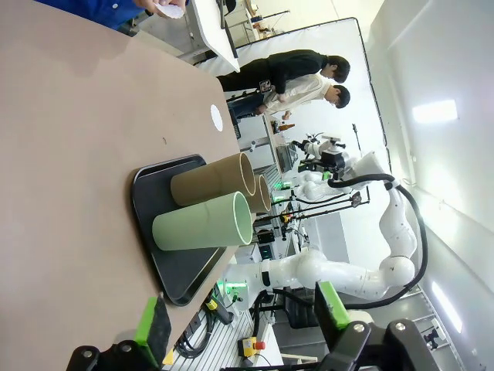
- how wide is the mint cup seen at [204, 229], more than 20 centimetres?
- nope
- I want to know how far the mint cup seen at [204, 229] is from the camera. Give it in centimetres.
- 41.3 centimetres
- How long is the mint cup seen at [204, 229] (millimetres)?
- 166 millimetres
